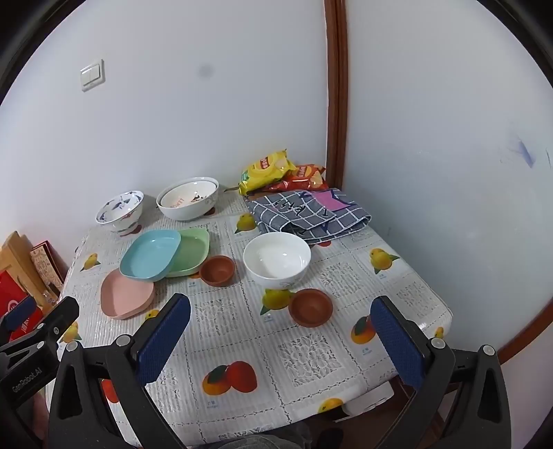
Let me know the depth of pixel x=412, y=111.
A: 79 cm B: 56 cm C: 40 cm
Answer: C
Let me know the depth of pixel x=372, y=385.
A: 60 cm B: 97 cm C: 23 cm D: 38 cm
Answer: C
Let me know the depth of pixel x=204, y=129.
A: 14 cm B: 58 cm C: 29 cm D: 7 cm
Answer: B
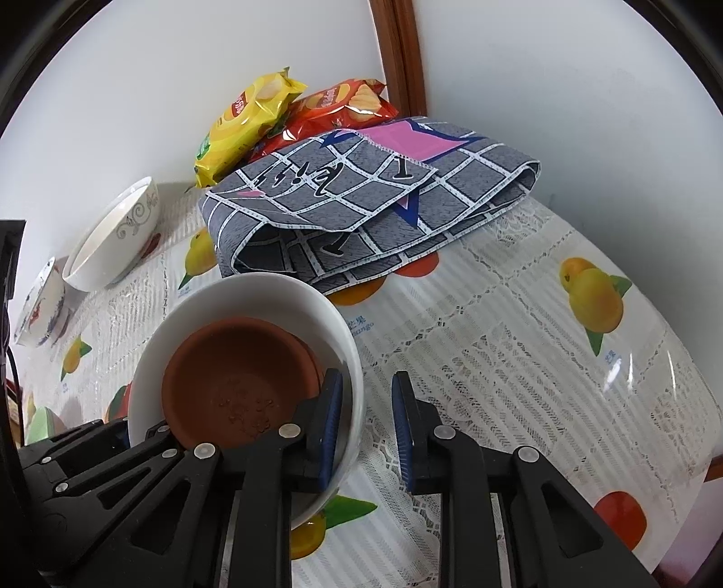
Let me know the depth of pixel x=279, y=214.
A: 9 cm B: 5 cm C: 16 cm D: 29 cm
Answer: C
Let me know the depth of pixel x=143, y=431.
A: 9 cm B: 26 cm C: 16 cm
Answer: A
Let me know the depth of pixel x=545, y=214.
A: 13 cm B: 32 cm C: 8 cm D: 20 cm
Answer: D
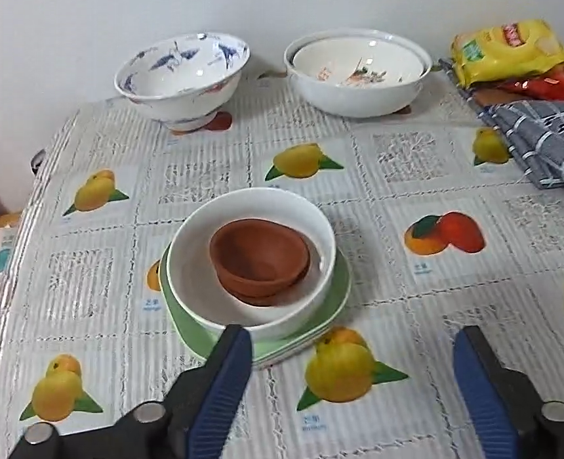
Let me know the depth of pixel x=423, y=299.
A: 33 cm B: 62 cm
Answer: A
Let me know the depth of pixel x=151, y=262.
A: 37 cm B: 73 cm
Answer: A
Let me know the depth of pixel x=279, y=39.
A: 56 cm B: 31 cm C: 185 cm D: 102 cm
Answer: A
